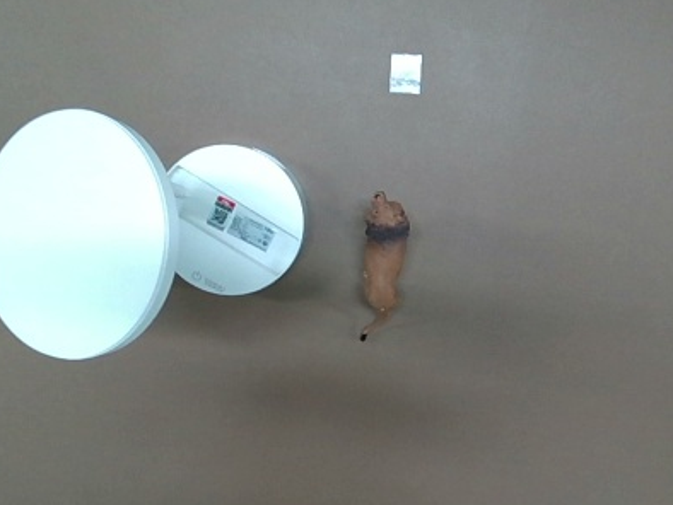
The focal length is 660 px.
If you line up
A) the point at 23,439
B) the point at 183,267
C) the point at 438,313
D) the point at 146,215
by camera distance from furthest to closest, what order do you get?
the point at 23,439 > the point at 438,313 > the point at 183,267 > the point at 146,215

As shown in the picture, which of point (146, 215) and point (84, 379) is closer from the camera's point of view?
point (146, 215)

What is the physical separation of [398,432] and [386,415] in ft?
0.064

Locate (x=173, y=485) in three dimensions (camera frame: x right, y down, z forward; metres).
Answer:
(-0.147, 0.211, 0.591)

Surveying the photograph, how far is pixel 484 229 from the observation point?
0.543 meters

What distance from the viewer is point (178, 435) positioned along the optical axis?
1.915ft

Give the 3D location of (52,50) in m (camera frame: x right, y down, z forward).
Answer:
(-0.221, -0.157, 0.537)

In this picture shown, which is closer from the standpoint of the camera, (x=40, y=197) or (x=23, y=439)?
(x=40, y=197)

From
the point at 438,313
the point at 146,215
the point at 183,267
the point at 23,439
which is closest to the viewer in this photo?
the point at 146,215

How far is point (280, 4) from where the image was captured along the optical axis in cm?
52.5

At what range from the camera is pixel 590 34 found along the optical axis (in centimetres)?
51.6

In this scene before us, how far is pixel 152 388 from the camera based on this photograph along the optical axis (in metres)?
0.578

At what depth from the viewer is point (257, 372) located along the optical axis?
571mm

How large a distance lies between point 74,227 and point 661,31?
455mm

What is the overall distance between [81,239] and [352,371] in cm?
31.1

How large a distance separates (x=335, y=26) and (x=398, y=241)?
17.6 cm

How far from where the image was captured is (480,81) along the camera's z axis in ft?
1.725

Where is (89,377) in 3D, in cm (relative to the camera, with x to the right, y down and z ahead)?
(-21.4, 11.0, 57.9)

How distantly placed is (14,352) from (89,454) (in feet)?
0.364

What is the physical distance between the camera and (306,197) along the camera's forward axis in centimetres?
54.7

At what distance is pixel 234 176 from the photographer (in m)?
0.517

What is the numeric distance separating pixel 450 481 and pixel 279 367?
0.185 meters

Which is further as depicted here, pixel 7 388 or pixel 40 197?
pixel 7 388
